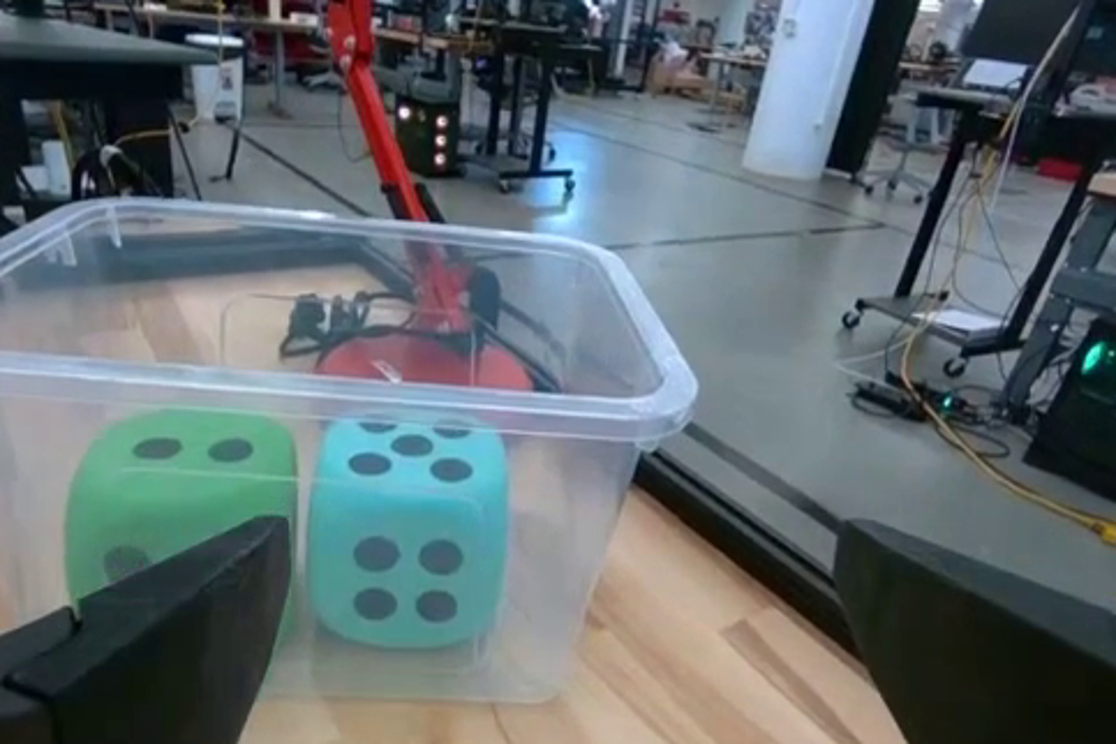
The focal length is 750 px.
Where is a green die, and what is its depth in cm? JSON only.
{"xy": [183, 472], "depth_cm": 23.3}
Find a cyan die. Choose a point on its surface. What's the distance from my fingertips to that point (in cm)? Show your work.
Where the fingertips would meet: at (567, 547), depth ≈ 10.9 cm
Cyan die: at (410, 497), depth ≈ 24.1 cm
Ahead = object depth - fingertip depth = 24.1 - 10.9 = 13.2 cm
Right of the fingertips ≈ -3.8 cm
Down from the fingertips ≈ 0.7 cm
Distance = sqrt(ahead^2 + right^2 + down^2) = sqrt(13.2^2 + (-3.8)^2 + 0.7^2) = 13.8 cm
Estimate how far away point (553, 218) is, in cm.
435.9
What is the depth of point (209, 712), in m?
0.084
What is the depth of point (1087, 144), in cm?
256.0
